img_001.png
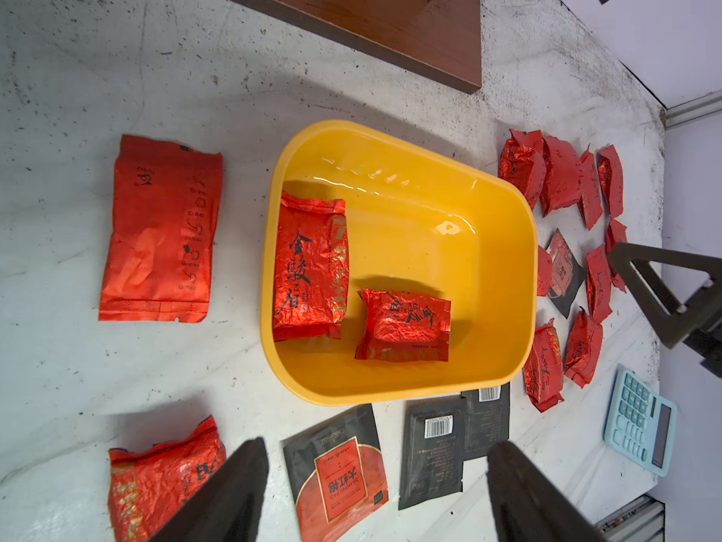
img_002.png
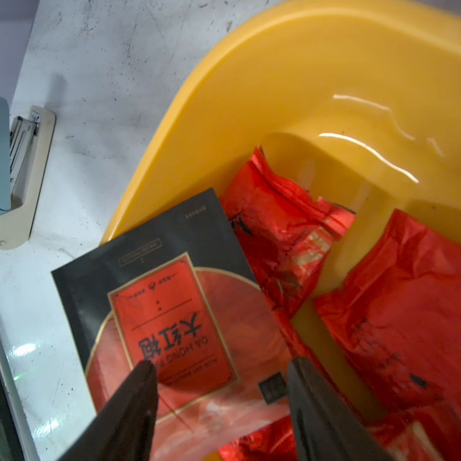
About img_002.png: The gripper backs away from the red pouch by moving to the left.
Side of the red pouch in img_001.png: left.
